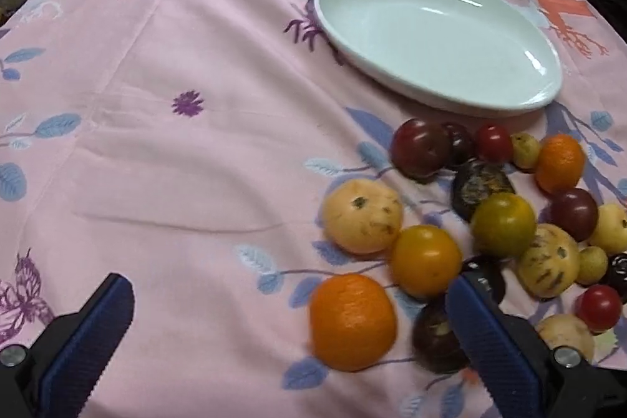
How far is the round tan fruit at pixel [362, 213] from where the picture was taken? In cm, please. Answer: 20 centimetres
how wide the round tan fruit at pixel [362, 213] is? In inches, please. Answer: 2 inches
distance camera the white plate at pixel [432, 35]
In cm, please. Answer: 36 centimetres
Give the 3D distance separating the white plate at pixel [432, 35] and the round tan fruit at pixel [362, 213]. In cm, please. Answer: 25 centimetres
